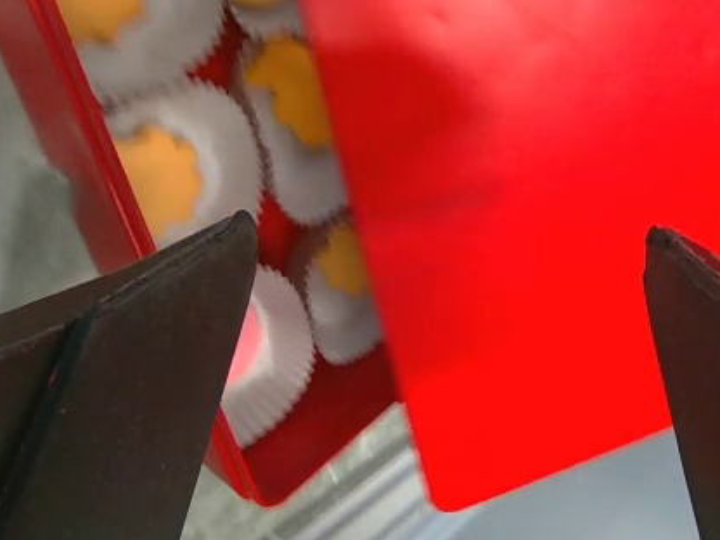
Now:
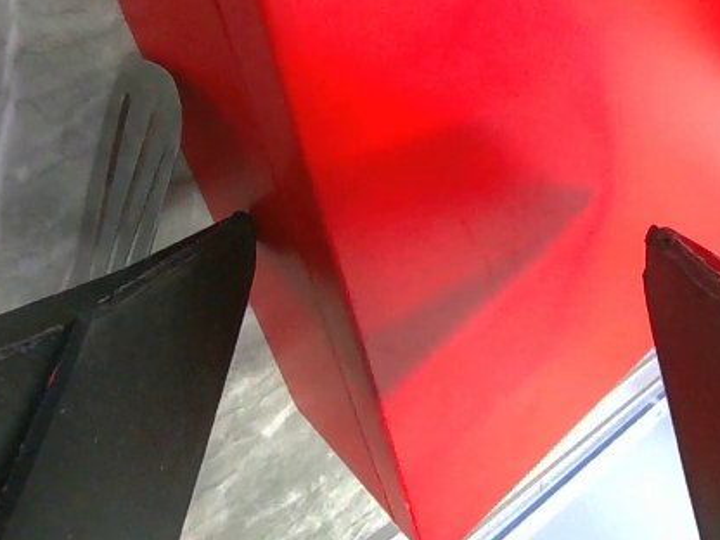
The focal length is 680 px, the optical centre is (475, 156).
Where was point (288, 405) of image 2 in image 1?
hidden
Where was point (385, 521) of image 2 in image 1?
[260, 536]
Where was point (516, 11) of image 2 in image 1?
moved
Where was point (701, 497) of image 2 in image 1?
on the gripper
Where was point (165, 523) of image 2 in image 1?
on the gripper
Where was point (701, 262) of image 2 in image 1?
on the gripper
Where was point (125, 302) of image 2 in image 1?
on the gripper
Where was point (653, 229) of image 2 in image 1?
on the gripper
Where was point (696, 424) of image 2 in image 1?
on the gripper
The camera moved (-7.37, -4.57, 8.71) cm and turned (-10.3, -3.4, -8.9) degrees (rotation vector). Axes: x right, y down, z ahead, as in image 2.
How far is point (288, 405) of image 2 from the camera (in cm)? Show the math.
In image 1: hidden, so can't triangulate
Estimated depth ≈ 21.9 cm
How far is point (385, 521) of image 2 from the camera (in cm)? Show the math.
In image 1: (260, 536)
Lens distortion: small
Without the rotation = (260, 536) rotated by (10.3, 3.4, 8.9) degrees = (276, 354)
Disparity in y = 354 - 521 = -167 px
Pixels from centre = 354 - 156 = 198 px
Depth = (focal length · move down - pixels from centre · move ahead) / disparity = (680 · (-4.57) - 198 · 8.71) / (-167) = (-3107.6 - 1724.58) / (-167) = -4832.18 / (-167) = 28.9 cm
